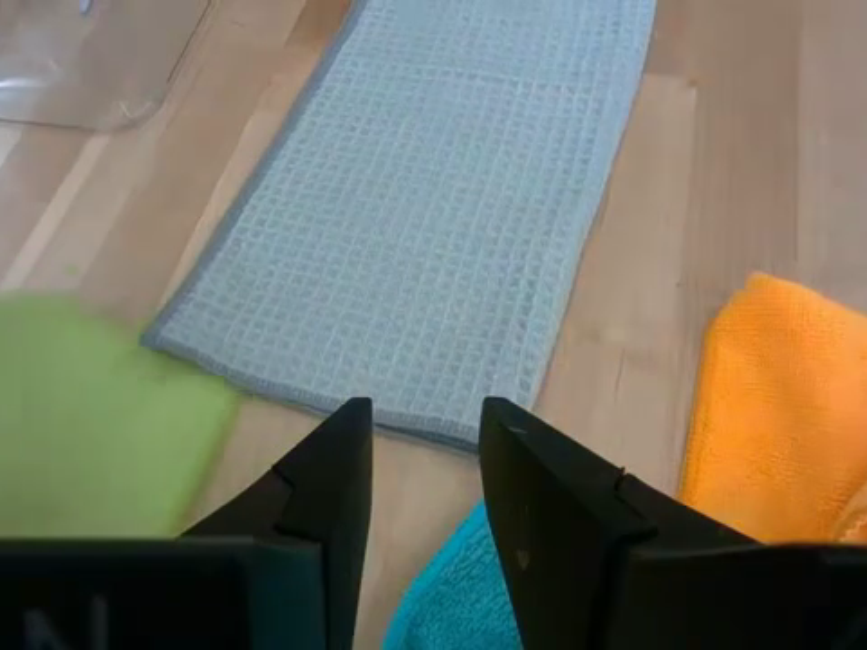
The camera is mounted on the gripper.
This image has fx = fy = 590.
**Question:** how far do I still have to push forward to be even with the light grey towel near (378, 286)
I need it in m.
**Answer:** 0.170 meters

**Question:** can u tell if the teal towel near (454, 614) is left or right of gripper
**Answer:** right

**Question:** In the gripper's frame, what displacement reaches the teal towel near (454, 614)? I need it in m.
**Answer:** right: 0.019 meters, down: 0.112 meters, forward: 0.066 meters

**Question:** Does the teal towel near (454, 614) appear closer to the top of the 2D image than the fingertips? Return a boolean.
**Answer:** false

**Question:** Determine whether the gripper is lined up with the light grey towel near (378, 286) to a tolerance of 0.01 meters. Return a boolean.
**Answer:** false

